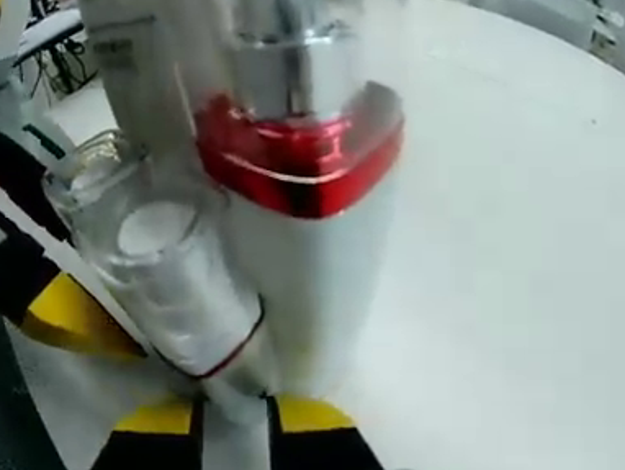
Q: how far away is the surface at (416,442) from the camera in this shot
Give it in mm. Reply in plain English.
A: The surface at (416,442) is at a depth of 131 millimeters.
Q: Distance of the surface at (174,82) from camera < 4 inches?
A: Yes
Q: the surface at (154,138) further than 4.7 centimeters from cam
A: Yes
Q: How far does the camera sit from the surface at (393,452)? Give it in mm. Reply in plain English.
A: In this image, the depth of the surface at (393,452) is roughly 129 millimeters.
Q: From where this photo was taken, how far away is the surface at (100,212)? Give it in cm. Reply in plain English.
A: From the lens, the surface at (100,212) is about 6.2 centimeters away.
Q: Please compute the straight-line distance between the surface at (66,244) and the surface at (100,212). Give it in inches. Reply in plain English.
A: distance from the surface at (66,244) to the surface at (100,212) is roughly 8.1 inches
